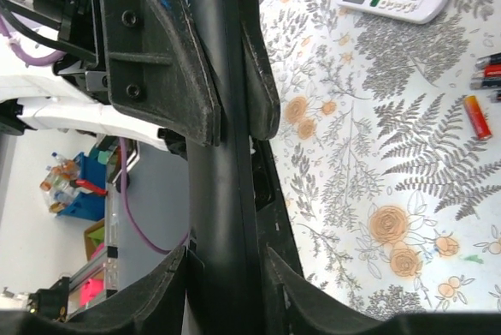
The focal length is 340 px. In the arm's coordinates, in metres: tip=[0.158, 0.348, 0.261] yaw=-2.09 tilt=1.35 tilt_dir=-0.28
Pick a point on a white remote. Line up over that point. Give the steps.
White remote: pixel (420, 16)
Going straight down, the gripper lands at: (424, 296)
Gap right in the image: about 0.060 m
Gap up in the image: about 0.272 m
Image right, in the arm's axes = (cos(yaw), sin(yaw)) = (cos(-2.09), sin(-2.09)) = (-0.496, -0.868)
Image up, in the arm's axes = (-sin(yaw), cos(yaw)) = (0.868, -0.496)
Move = gap right * image right + gap up * image up = 0.060 * (-0.496, -0.868) + 0.272 * (0.868, -0.496) = (0.206, -0.187) m
Target = tip + move = (0.158, 0.348) + (0.206, -0.187) = (0.364, 0.161) m
Length of the move = sqrt(0.206^2 + (-0.187)^2) = 0.278 m
Lined up before the move (within 0.02 m)? 0.278 >= 0.02, so no
